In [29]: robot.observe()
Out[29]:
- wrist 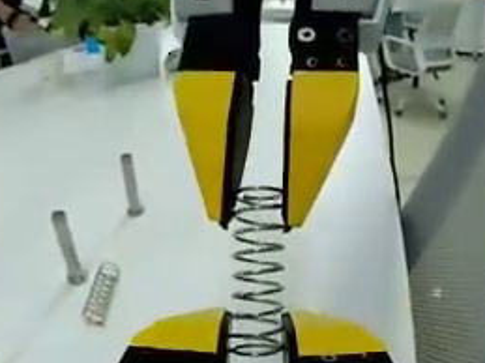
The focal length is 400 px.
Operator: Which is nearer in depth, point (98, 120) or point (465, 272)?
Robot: point (465, 272)
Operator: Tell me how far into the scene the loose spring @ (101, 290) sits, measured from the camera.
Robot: roughly 262 millimeters
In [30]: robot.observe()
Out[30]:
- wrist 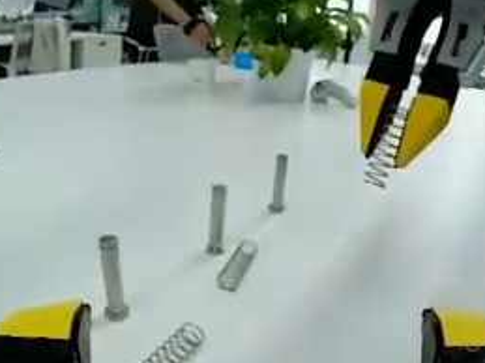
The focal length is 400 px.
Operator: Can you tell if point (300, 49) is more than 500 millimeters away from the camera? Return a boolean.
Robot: true
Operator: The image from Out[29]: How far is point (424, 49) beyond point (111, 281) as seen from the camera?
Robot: roughly 2692 millimeters
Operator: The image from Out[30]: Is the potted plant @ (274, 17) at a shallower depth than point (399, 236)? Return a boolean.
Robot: false
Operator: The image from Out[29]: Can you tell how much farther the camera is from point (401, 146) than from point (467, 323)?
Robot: roughly 2196 millimeters
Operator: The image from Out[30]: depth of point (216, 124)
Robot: roughly 689 millimeters
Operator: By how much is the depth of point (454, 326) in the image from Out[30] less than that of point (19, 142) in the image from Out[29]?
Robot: 443 millimeters
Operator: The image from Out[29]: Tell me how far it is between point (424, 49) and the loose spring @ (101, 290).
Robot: roughly 3365 millimeters
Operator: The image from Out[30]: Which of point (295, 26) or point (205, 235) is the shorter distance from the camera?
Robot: point (205, 235)
